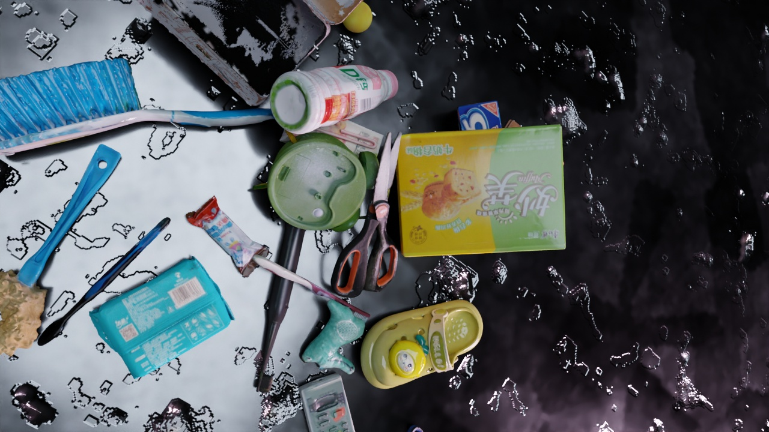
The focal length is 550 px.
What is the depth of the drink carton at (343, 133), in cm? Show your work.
Edges: (283, 133), (379, 149)
Actual size across the view ~ 12.6 cm
Size in pixels = sqrt((379 - 283)**2 + (149 - 133)**2) = 97 px
Depth = focal length * actual size / size in pixels = 550 * 12.6 / 97 = 71.4 cm
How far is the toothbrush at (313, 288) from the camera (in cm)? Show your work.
Edges: (252, 257), (369, 316)
Actual size across the view ~ 16.4 cm
Size in pixels = sqrt((369 - 252)**2 + (316 - 257)**2) = 131 px
Depth = focal length * actual size / size in pixels = 550 * 16.4 / 131 = 68.9 cm
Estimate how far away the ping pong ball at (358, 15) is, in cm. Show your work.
Edges: (369, 7), (348, 30)
Actual size across the view ~ 4.2 cm
Size in pixels = sqrt((369 - 348)**2 + (30 - 7)**2) = 31 px
Depth = focal length * actual size / size in pixels = 550 * 4.2 / 31 = 74.5 cm
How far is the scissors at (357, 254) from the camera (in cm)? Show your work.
Edges: (400, 134), (336, 294)
Actual size across the view ~ 21.0 cm
Size in pixels = sqrt((400 - 336)**2 + (294 - 134)**2) = 172 px
Depth = focal length * actual size / size in pixels = 550 * 21.0 / 172 = 67.2 cm
